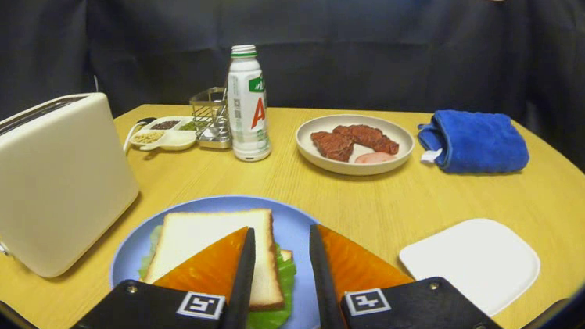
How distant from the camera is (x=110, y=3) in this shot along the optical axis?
54.5 centimetres

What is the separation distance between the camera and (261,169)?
0.41 meters

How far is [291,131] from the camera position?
0.55 m

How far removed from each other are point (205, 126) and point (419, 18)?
668mm

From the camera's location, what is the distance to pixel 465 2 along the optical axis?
49.4 cm

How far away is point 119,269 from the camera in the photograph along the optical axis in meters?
0.18

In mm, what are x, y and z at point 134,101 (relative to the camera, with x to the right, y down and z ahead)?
(-561, -238, 756)

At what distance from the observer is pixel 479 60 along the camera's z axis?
59.2 centimetres

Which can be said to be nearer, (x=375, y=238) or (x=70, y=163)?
(x=70, y=163)

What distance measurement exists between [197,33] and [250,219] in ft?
2.23

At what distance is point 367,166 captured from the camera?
0.36m

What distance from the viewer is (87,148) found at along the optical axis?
0.21 m

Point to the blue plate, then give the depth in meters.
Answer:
(130, 259), 0.200 meters

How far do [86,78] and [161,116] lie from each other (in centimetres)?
47.4

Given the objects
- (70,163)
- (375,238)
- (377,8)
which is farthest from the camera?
(377,8)

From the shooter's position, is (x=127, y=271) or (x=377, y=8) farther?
(x=377, y=8)

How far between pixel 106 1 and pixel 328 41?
0.81 meters

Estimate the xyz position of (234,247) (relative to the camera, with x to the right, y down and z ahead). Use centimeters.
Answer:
(-3.0, 5.2, 12.8)
